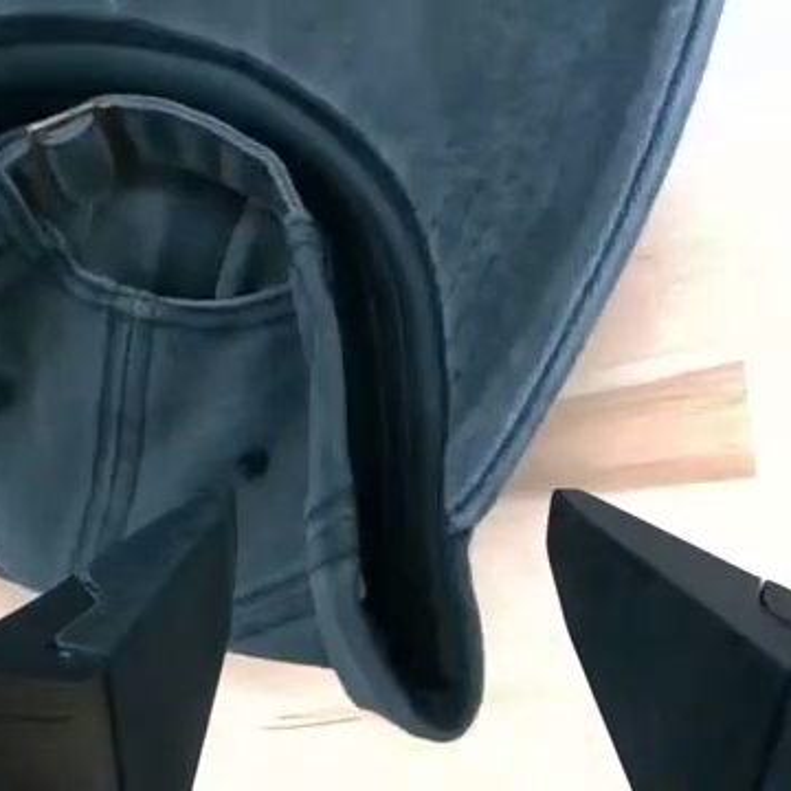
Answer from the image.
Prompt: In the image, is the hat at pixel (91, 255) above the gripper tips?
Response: yes

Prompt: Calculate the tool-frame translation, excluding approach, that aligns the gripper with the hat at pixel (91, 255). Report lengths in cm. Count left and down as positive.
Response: [+7.1, -3.0]

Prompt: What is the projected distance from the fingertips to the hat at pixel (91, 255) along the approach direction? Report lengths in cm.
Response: 7.4

